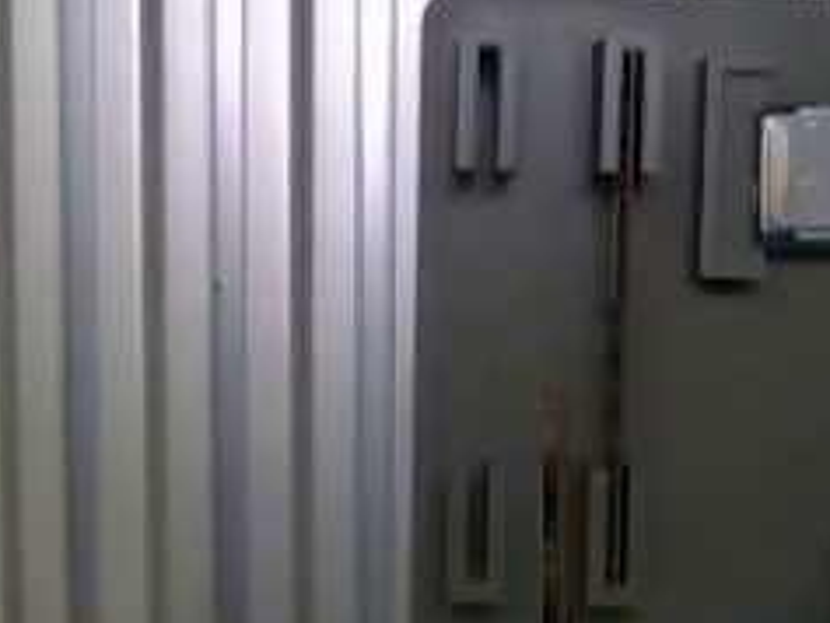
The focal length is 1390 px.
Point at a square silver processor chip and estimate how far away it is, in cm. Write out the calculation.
Position in the image: (821, 155)
Edge pixels: (824, 106), (824, 246)
Span in pixels = 246 - 106 = 140 px
Real span ≈ 3.6 cm
Distance = focal length * real span / span in pixels = 1390 * 3.6 / 140 = 35.7 cm
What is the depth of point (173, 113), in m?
0.37
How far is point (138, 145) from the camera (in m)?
0.37
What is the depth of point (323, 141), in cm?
36.8
